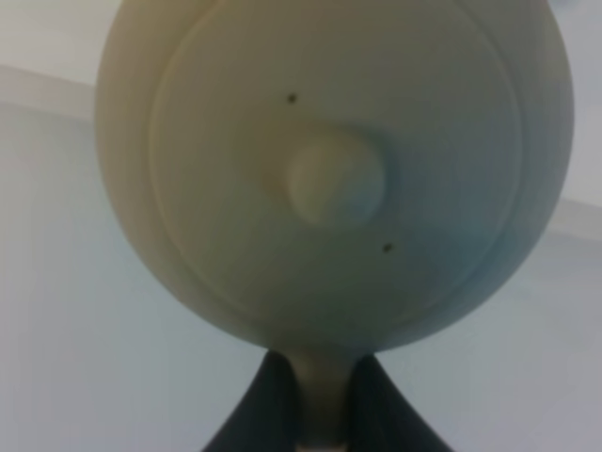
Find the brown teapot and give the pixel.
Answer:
(329, 169)

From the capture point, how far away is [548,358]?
36.2 cm

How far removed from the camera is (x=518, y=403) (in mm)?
372

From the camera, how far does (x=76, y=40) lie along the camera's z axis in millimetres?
259

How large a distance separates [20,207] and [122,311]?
0.262 ft

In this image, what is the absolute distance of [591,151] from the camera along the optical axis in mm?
302

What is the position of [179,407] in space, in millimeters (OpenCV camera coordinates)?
(-74, 113, 355)

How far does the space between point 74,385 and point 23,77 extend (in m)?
0.178

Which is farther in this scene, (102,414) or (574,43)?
(102,414)

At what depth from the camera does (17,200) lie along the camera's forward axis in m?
0.310

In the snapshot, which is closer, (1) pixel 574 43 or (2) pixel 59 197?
(1) pixel 574 43

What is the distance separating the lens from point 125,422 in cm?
35.2

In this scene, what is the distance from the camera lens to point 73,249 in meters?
0.318

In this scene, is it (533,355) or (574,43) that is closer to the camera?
(574,43)

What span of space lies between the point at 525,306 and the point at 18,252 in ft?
0.974

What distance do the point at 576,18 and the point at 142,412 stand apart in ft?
1.011

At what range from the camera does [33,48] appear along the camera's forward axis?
269 millimetres

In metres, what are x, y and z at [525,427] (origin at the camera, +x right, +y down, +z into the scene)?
(0.147, 0.133, 0.378)
